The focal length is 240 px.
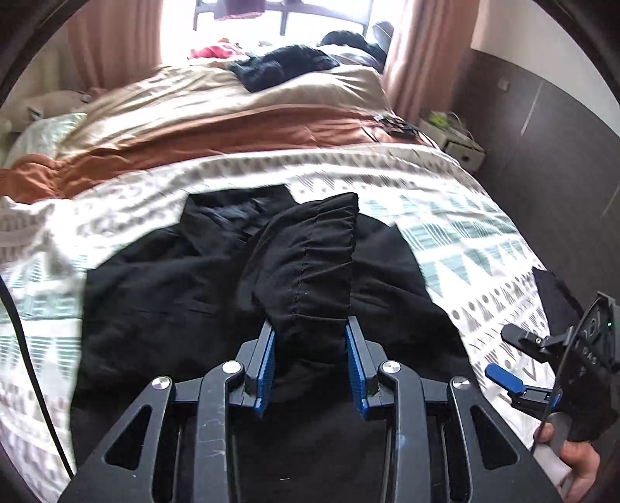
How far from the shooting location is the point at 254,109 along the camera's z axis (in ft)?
1.820

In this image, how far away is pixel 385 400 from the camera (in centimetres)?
6.5

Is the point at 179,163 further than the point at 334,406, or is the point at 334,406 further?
the point at 179,163

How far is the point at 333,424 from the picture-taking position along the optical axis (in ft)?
0.637

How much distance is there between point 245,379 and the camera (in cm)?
7.4

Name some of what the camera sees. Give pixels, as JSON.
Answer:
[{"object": "bright window", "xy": [232, 24]}]

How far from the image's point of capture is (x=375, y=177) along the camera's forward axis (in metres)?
0.496

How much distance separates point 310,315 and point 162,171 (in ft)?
1.627

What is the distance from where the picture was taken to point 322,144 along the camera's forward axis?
0.573 m

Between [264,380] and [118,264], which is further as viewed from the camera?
[118,264]

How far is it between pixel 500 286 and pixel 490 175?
1.269 m

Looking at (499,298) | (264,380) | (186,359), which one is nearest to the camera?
(264,380)

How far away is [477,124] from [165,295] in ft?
6.027

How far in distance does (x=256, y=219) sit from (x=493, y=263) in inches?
18.58

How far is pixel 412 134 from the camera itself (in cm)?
65.8

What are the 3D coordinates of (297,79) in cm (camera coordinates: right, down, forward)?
(-3.7, -63.3, 65.1)

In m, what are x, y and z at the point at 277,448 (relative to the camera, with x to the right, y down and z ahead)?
(-0.029, 0.175, 0.173)

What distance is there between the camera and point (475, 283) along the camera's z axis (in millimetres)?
350
